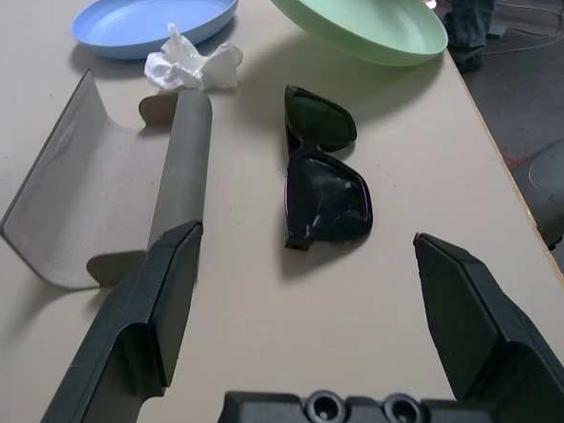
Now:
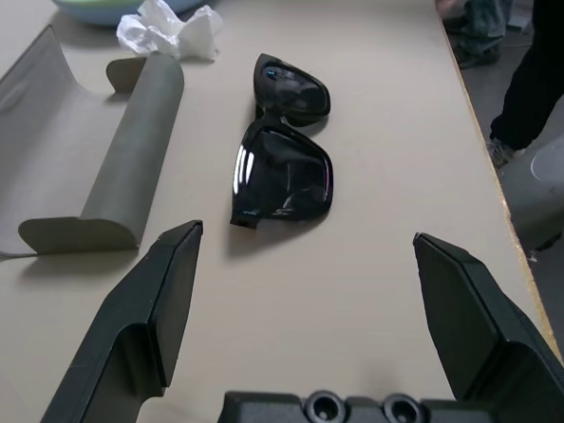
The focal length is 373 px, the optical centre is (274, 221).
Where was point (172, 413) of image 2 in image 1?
out of view
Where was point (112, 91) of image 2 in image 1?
[143, 125]
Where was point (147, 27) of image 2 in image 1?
[173, 64]
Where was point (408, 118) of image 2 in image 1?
[429, 138]
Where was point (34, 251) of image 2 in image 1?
[97, 284]
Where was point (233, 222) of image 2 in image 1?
[287, 246]
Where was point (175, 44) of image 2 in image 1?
[199, 77]
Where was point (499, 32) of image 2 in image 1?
[480, 42]
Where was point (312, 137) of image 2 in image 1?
[344, 160]
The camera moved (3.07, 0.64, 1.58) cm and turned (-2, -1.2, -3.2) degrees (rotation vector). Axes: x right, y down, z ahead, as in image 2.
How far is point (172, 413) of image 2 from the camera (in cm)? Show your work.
In image 1: out of view, so can't triangulate
Depth ~ 14.3 cm
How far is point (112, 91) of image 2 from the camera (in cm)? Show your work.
In image 1: (143, 125)
Lens distortion: small
Without the rotation = (143, 125) rotated by (2, 1.2, 3.2) degrees = (156, 105)
Parallax in x = 156 - 112 = 44 px
Pixels from centre = 156 - 274 = -118 px
Depth = (focal length * move right - pixels from centre * move ahead) / parallax = (373 * 3.07 - (-118) * 1.58) / 44 = (1145.11 - (-186.44)) / 44 = 1331.55 / 44 = 30.3 cm
